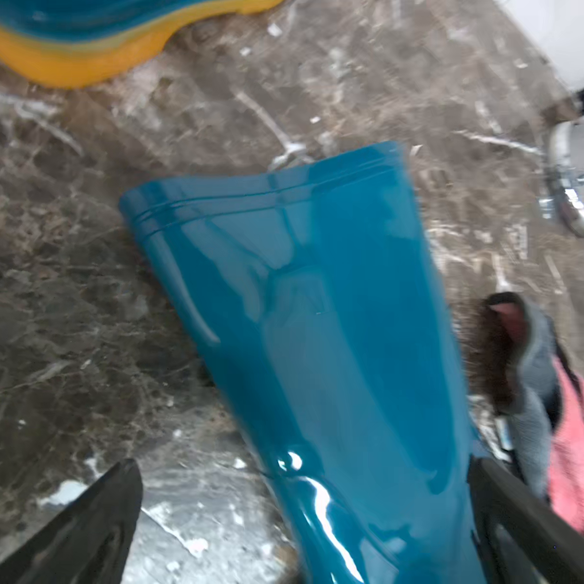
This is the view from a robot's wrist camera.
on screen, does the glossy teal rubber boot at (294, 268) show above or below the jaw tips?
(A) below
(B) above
(B) above
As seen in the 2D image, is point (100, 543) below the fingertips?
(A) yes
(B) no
(A) yes
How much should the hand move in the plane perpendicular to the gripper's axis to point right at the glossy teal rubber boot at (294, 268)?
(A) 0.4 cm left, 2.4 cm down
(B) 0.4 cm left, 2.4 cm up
(B) 0.4 cm left, 2.4 cm up
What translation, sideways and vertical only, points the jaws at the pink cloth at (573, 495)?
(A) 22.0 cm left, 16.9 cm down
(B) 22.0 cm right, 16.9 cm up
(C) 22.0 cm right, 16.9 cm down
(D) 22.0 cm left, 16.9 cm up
(C) 22.0 cm right, 16.9 cm down
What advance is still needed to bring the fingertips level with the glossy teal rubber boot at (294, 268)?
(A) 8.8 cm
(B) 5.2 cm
(A) 8.8 cm
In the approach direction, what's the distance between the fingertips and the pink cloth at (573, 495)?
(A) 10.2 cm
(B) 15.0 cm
(A) 10.2 cm
